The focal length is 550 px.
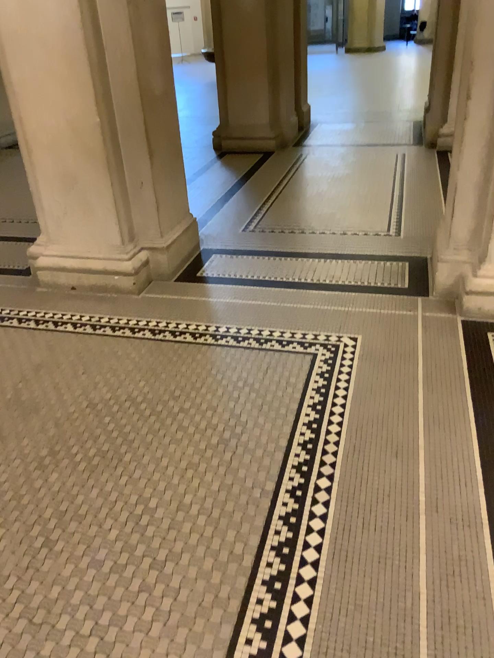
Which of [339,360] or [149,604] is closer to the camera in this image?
[149,604]

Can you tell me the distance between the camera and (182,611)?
160 centimetres

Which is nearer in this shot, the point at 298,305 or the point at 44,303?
the point at 298,305

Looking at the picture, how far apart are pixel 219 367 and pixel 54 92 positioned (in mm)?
1825

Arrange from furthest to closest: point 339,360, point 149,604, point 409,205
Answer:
point 409,205
point 339,360
point 149,604

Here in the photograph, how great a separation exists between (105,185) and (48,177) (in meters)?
0.38

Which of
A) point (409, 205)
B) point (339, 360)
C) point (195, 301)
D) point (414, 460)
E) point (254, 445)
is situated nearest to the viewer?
point (414, 460)

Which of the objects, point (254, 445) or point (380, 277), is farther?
point (380, 277)

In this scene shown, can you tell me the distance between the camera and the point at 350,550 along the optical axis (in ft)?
5.74

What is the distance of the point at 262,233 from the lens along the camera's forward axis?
429cm

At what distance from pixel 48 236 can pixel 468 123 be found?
2.58 metres

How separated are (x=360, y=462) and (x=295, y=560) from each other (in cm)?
49

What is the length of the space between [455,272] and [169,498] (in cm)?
208

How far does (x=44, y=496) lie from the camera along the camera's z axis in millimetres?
2018

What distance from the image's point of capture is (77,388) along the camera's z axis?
262 centimetres

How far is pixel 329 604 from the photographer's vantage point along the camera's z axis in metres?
1.60

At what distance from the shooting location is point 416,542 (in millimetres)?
1755

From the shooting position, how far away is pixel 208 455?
2.17 m

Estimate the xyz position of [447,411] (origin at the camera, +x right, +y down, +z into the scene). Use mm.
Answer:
(853, 378, 2311)

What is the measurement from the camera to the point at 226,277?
3.63 meters

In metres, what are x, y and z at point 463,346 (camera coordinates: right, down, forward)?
(1.09, 0.13, 2.75)

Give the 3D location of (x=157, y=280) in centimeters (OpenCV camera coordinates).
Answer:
(-59, -28, 363)

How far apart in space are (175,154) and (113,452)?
7.34ft
